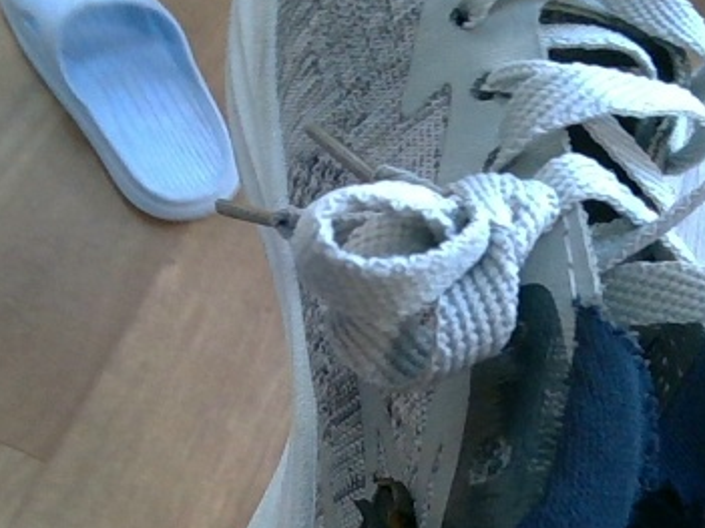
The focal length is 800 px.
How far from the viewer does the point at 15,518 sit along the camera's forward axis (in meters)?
0.434

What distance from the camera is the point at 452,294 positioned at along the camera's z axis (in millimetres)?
75

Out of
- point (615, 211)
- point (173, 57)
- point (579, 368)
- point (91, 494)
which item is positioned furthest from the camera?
point (173, 57)

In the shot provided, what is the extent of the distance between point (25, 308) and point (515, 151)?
1.484 feet

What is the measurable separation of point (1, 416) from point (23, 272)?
3.75 inches

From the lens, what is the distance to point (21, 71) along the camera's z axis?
0.579m

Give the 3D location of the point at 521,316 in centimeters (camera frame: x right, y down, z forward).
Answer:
(1.6, 0.5, 7.7)

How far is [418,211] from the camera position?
0.075 meters

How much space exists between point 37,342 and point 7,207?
99 millimetres

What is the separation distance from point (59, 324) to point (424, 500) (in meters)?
0.455

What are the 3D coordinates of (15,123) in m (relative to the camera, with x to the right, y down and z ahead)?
(-0.232, -0.096, 0.557)

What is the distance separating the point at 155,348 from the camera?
0.497m

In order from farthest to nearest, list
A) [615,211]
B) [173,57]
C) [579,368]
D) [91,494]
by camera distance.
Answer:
1. [173,57]
2. [91,494]
3. [615,211]
4. [579,368]

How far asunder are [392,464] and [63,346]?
0.435 metres

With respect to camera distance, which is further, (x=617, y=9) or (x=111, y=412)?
(x=111, y=412)

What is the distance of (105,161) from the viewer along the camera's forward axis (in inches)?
21.20

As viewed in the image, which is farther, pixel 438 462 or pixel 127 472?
pixel 127 472

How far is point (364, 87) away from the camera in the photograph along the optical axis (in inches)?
5.18

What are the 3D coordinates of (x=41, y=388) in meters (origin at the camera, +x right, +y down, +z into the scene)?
(-0.186, 0.074, 0.470)

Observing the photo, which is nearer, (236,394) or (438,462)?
(438,462)

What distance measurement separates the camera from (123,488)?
451mm

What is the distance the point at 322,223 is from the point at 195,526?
41.5 centimetres

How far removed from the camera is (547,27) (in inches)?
4.58
